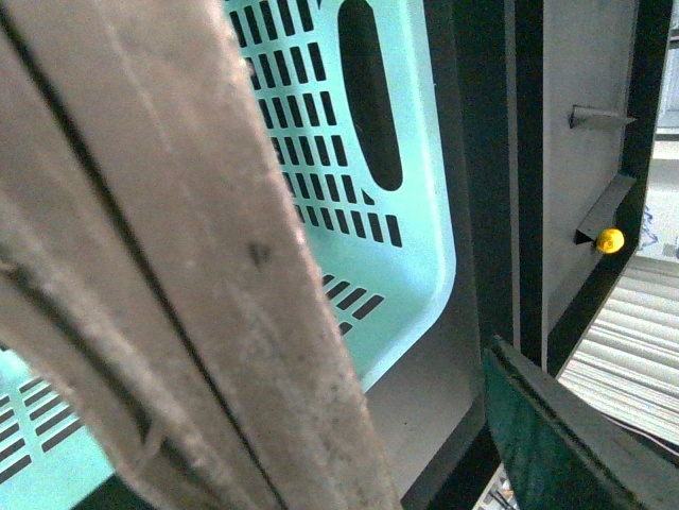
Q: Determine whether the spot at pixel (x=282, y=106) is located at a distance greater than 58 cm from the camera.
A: No.
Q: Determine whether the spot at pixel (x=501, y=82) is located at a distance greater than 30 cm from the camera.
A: Yes.
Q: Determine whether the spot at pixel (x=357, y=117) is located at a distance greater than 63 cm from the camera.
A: No.
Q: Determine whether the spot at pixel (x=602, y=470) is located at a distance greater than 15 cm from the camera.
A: No.
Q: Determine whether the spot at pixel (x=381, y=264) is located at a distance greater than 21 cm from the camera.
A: Yes.
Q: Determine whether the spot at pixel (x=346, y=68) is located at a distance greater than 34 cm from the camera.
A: No.
